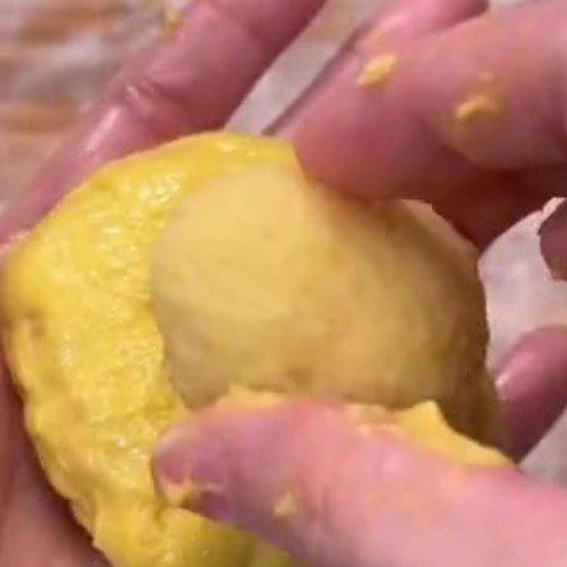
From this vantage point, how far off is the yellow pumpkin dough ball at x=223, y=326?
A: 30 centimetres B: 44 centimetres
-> A
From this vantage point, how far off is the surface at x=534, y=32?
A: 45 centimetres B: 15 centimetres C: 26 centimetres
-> C
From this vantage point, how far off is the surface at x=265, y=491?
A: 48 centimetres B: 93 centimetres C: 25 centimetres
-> C
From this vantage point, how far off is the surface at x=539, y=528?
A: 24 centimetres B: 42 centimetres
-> A
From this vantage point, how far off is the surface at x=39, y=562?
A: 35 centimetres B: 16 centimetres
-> A
